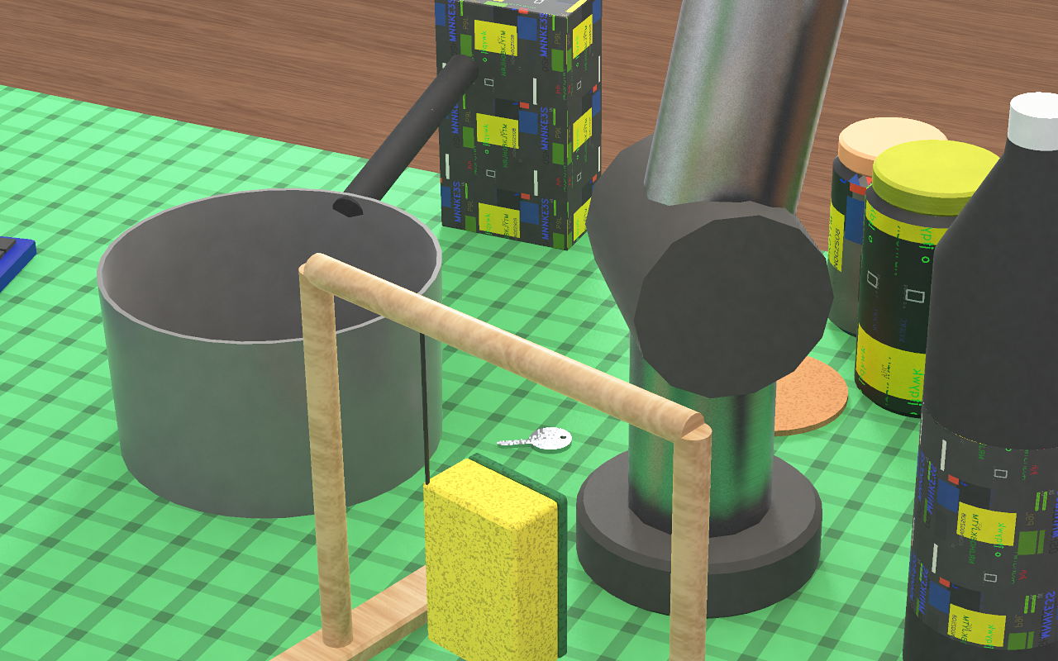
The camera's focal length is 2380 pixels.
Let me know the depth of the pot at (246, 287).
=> 1.50 m
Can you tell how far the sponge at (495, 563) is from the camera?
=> 1.12 m
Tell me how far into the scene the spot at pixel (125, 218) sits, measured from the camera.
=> 1.70 m
